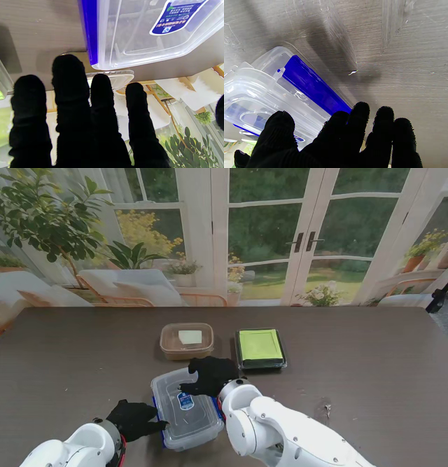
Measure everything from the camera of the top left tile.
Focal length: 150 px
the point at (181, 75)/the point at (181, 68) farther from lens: The point at (181, 75).
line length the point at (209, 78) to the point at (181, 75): 10.1 in.
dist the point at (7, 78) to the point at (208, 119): 34.8 in.
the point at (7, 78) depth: 9.3 in.
